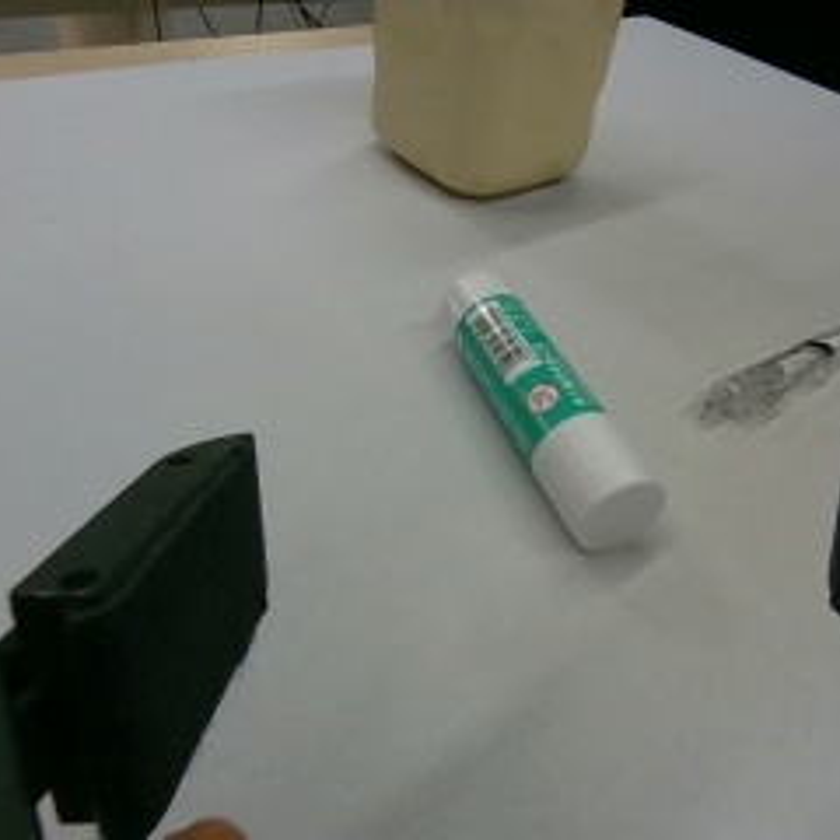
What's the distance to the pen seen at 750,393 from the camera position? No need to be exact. about 10 inches
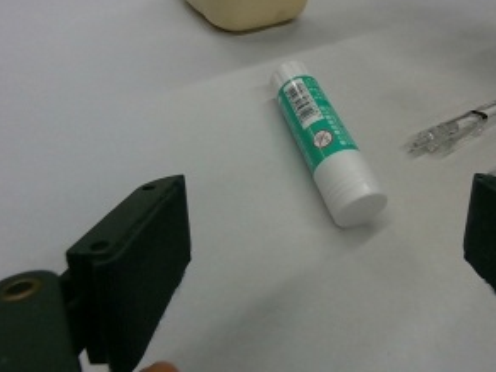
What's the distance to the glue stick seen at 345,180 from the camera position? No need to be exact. about 6 inches
